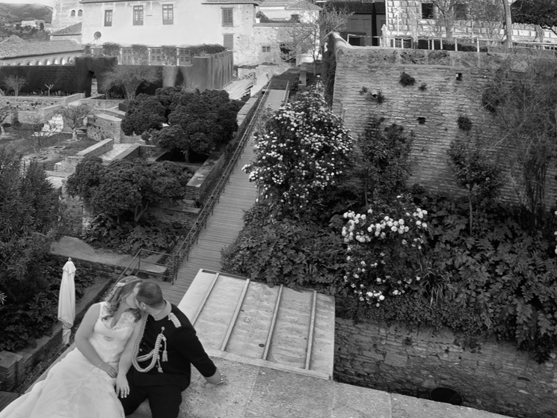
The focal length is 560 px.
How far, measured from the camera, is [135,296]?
339cm

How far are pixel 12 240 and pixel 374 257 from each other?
19.7 feet

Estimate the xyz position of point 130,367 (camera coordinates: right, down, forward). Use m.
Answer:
(-0.92, 0.99, 3.44)

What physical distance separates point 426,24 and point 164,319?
1939 centimetres

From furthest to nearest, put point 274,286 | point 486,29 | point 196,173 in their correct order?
point 486,29 > point 196,173 > point 274,286

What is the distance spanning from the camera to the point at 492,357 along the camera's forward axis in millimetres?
9775

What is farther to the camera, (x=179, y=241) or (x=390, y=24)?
(x=390, y=24)

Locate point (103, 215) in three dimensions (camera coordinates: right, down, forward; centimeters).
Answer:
(-402, 15, 1258)

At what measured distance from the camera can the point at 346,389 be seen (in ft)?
12.6

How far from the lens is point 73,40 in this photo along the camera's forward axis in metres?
35.6

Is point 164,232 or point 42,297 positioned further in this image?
point 164,232

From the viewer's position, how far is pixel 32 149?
1911 cm

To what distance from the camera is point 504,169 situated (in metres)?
11.5

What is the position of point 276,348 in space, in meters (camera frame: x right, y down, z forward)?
(-0.05, 1.75, 7.18)

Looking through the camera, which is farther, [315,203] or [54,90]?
[54,90]

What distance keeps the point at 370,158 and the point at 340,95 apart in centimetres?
157

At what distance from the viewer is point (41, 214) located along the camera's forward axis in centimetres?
1000

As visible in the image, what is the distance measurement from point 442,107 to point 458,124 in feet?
1.49

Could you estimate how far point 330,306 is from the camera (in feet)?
28.8

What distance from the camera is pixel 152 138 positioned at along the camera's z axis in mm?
16365

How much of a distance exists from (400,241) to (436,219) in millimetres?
1631

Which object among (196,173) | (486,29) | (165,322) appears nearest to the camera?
(165,322)

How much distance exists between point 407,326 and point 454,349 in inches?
33.2
